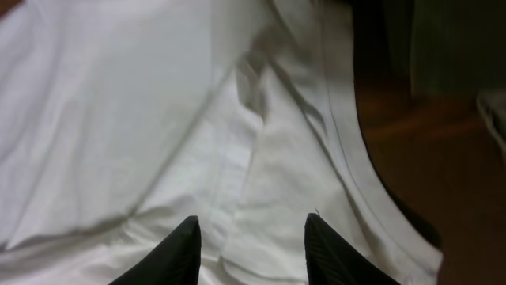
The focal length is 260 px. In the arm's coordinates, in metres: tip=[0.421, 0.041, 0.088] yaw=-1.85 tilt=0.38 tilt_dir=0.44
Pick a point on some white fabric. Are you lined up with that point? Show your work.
White fabric: pixel (178, 112)
Going straight down, the gripper lands at: (285, 170)
Error right in the picture: about -0.086 m
Error up in the picture: about 0.042 m
Picture right, in the arm's axes = (cos(yaw), sin(yaw)) = (cos(-1.85), sin(-1.85)) = (-0.276, -0.961)
Picture up, in the arm's axes = (-sin(yaw), cos(yaw)) = (0.961, -0.276)
Move = error right * picture right + error up * picture up = -0.086 * (-0.276, -0.961) + 0.042 * (0.961, -0.276) = (0.064, 0.071) m
Target = tip + move = (0.421, 0.041) + (0.064, 0.071) = (0.485, 0.112) m
Distance to move = sqrt(0.064^2 + 0.071^2) = 0.096 m
Lined up (within 0.02 m)? 0.096 >= 0.02, so no
